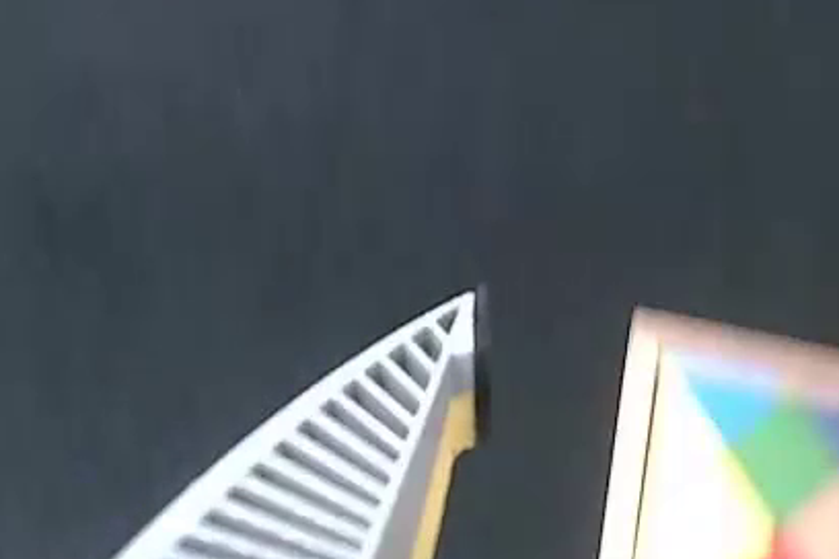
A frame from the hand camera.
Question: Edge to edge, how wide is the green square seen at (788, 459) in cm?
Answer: around 3.3 cm

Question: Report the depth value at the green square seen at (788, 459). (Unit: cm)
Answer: around 35.8 cm

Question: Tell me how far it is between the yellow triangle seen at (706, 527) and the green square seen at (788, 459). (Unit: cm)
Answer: around 4.1 cm

